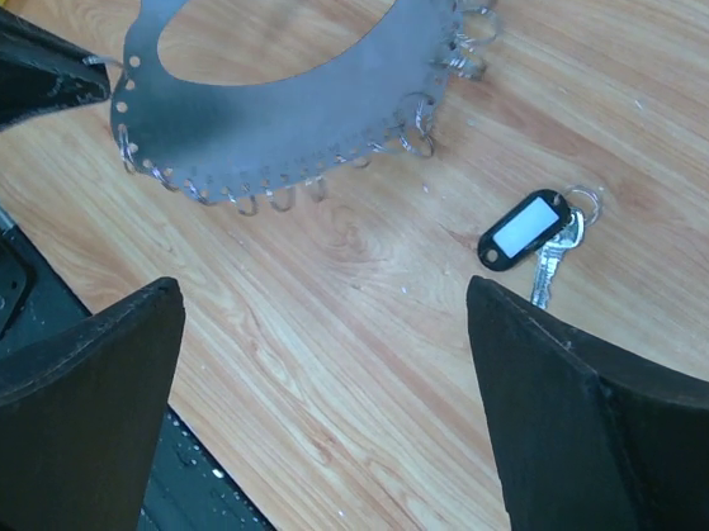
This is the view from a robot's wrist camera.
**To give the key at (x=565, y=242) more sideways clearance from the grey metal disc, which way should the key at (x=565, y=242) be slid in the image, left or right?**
Right

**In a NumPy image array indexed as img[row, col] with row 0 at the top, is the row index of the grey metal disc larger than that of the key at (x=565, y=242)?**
No

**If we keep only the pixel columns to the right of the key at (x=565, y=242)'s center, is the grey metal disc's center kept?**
No

